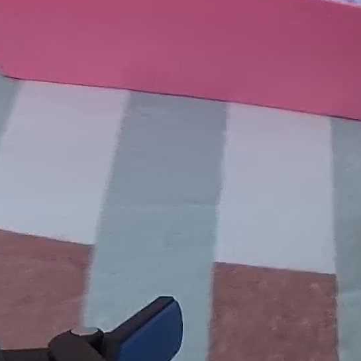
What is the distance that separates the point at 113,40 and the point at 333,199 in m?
0.161

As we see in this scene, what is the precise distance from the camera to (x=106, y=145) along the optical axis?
0.975ft

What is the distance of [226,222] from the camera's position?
0.280m

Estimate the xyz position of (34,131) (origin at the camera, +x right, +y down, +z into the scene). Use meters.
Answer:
(-0.091, -0.030, 0.297)

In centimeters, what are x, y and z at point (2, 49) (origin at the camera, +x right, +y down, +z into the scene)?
(-11.2, -7.8, 28.4)

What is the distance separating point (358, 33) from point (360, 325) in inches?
6.31

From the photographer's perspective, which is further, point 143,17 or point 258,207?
point 258,207

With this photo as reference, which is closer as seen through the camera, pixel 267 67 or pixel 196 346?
pixel 196 346

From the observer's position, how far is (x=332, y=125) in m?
0.321

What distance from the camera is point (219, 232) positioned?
0.277m

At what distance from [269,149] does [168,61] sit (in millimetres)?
83

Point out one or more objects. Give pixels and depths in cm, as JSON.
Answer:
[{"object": "striped rug", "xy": [59, 178], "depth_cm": 28.3}, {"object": "pink box", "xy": [212, 39], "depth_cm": 26.0}]

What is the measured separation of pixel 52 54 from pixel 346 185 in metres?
0.199

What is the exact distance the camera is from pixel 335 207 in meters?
0.291

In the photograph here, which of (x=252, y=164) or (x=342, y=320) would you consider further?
(x=252, y=164)

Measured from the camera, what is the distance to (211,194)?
28.8cm

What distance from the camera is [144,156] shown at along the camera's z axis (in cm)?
29.6

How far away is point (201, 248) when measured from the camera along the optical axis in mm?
271
